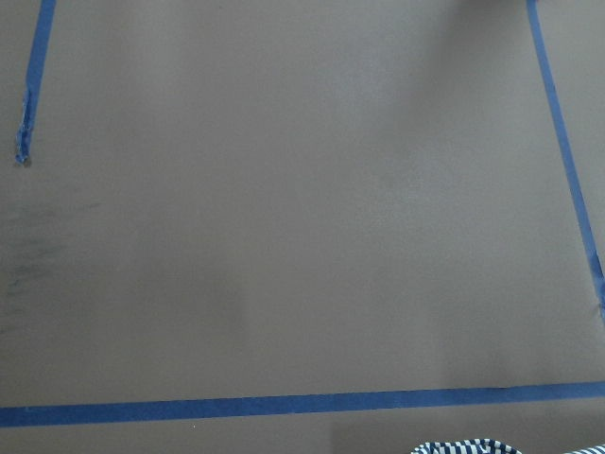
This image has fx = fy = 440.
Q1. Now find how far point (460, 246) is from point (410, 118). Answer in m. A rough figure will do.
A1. 0.10 m

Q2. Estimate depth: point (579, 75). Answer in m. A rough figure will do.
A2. 0.38 m

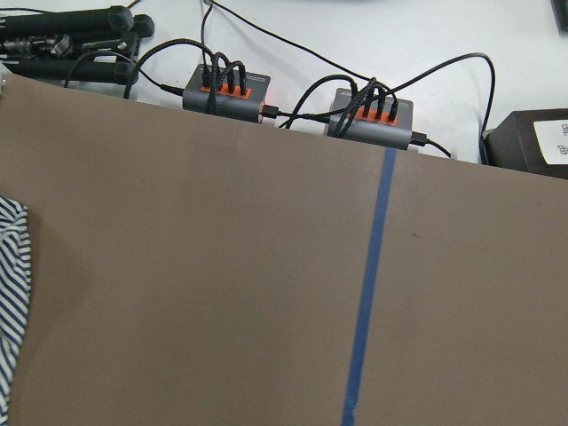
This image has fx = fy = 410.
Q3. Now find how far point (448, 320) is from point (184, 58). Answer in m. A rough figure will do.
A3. 0.44 m

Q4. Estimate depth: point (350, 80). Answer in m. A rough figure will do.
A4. 0.44 m

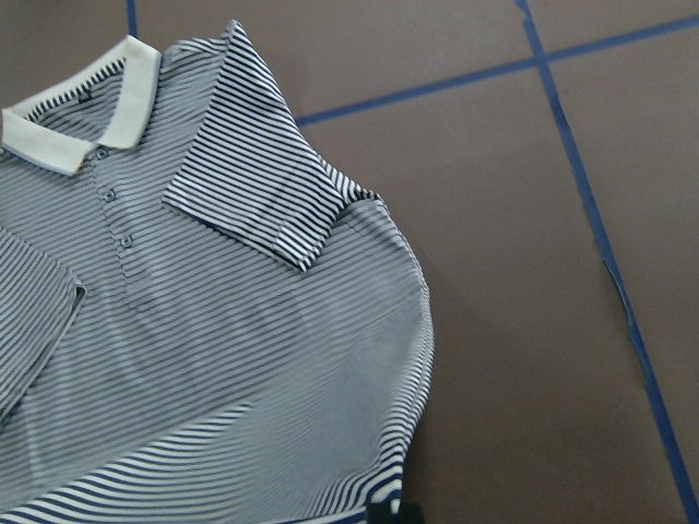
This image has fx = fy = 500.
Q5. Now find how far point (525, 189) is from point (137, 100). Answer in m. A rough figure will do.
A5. 0.39 m

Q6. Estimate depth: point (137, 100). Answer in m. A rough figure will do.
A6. 0.52 m

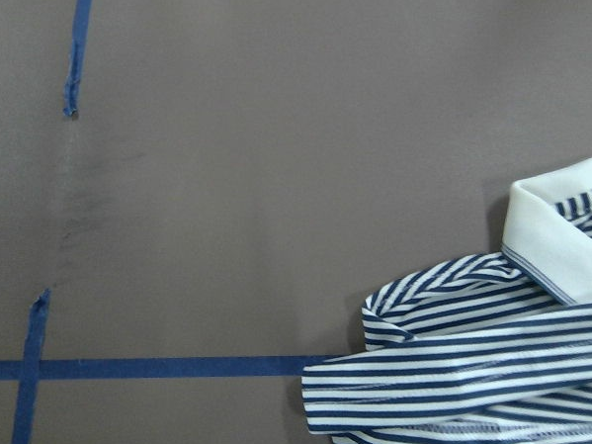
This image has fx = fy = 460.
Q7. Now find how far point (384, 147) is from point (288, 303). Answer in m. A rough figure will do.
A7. 0.11 m

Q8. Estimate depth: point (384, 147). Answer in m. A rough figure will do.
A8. 0.27 m

